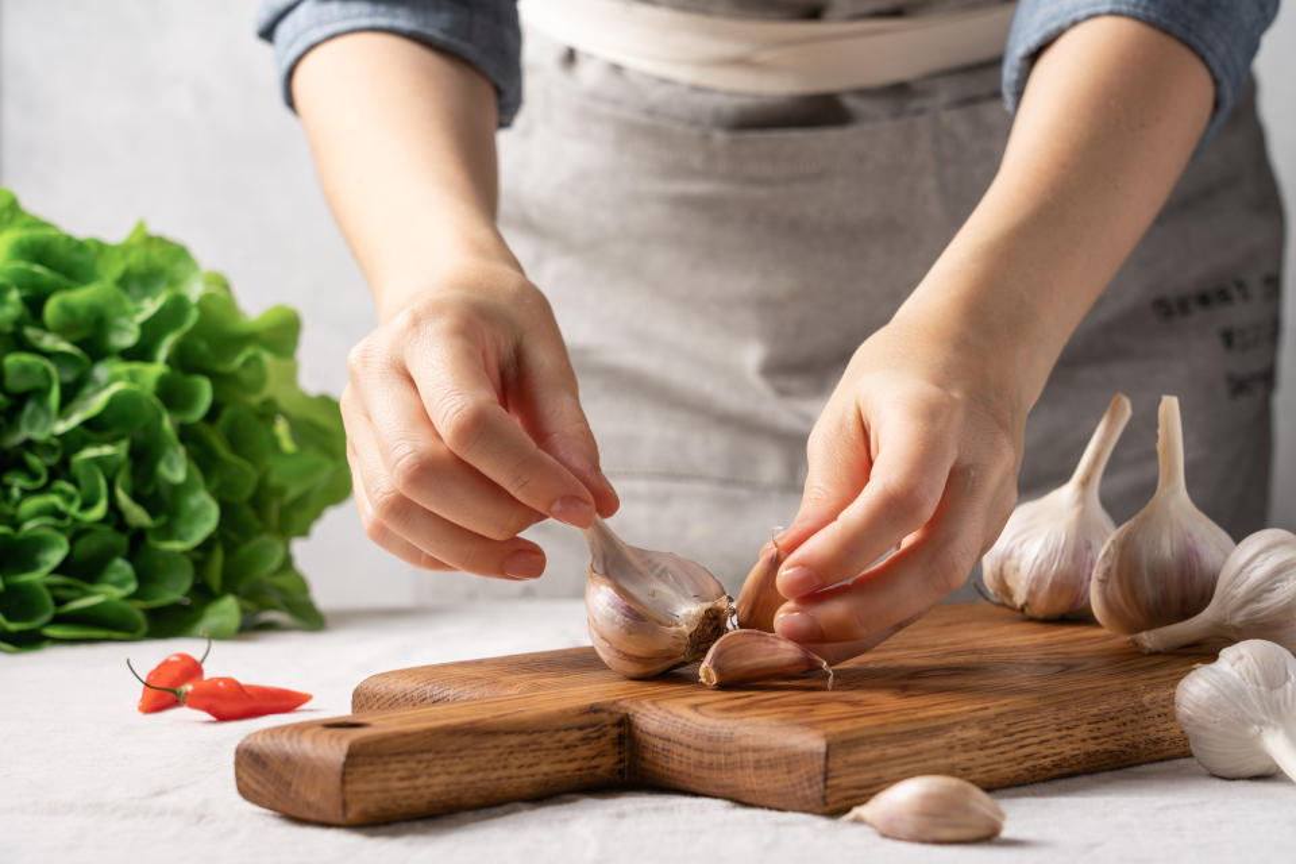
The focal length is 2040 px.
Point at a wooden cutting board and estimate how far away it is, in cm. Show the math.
Location: (741, 732)
Edge pixels: (235, 759), (1214, 651)
Size in pixels = sqrt((1214 - 235)^2 + (759 - 651)^2) = 985 px
Actual size ≈ 33.0 cm
Distance = focal length * actual size / size in pixels = 2040 * 33.0 / 985 = 68.3 cm
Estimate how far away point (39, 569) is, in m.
0.927
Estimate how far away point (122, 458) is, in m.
0.942
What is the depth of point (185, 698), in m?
0.782
